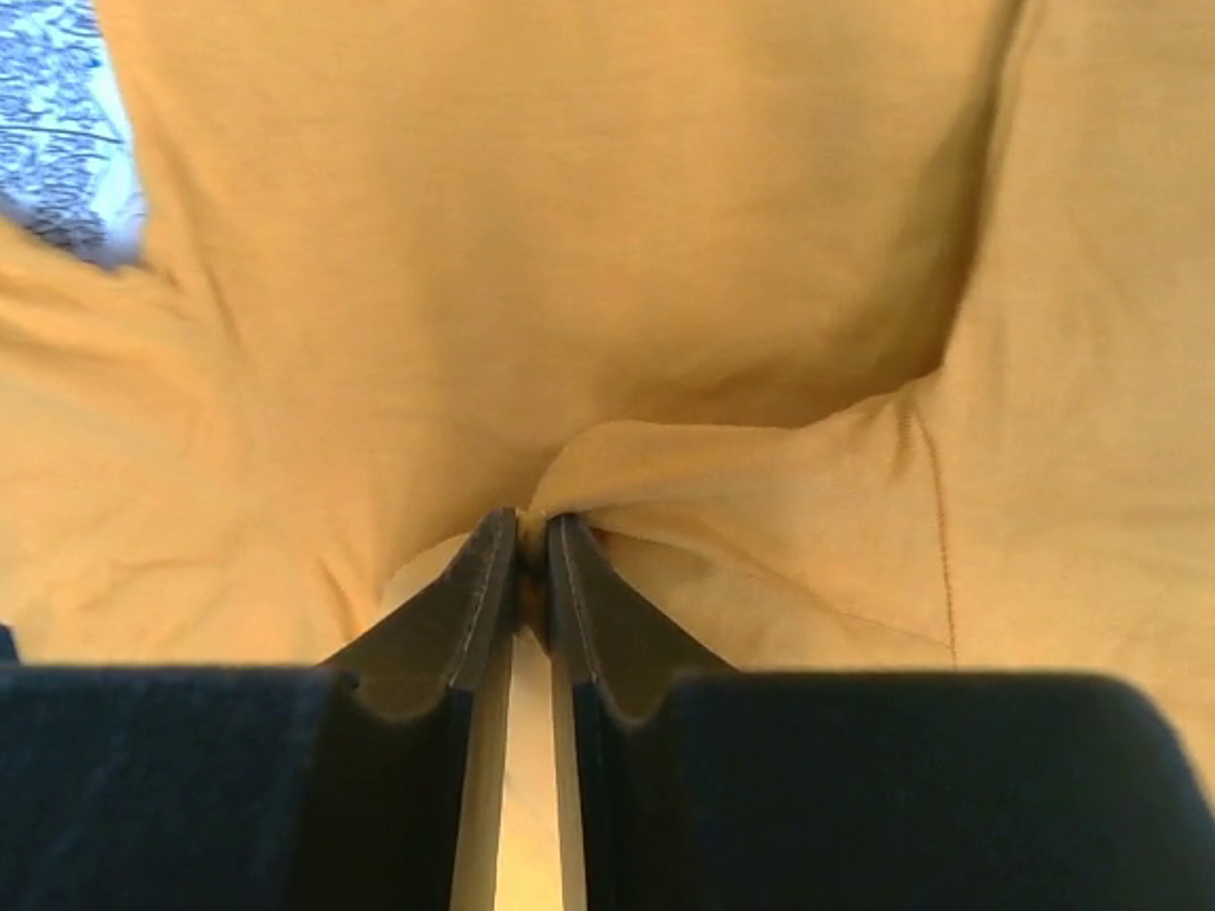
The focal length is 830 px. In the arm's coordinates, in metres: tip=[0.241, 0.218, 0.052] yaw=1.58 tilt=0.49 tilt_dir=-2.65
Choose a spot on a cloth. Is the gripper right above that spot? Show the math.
Cloth: pixel (757, 237)
Where the gripper would land: (531, 528)
Error right in the image ≈ 0.034 m
Error up in the image ≈ 0.046 m
Image right, in the arm's axes = (cos(yaw), sin(yaw)) = (cos(1.58), sin(1.58)) = (-0.009, 1.000)
Image up, in the arm's axes = (-sin(yaw), cos(yaw)) = (-1.000, -0.009)
Move = error right · image right + error up · image up = 0.034 · (-0.009, 1.000) + 0.046 · (-1.000, -0.009) = (-0.046, 0.034) m
Target = tip + move = (0.241, 0.218) + (-0.046, 0.034) = (0.195, 0.252) m
Distance to move = √((-0.046)² + 0.034²) = 0.057 m
Lined up (within 0.02 m)? 0.057 ≥ 0.02, so no
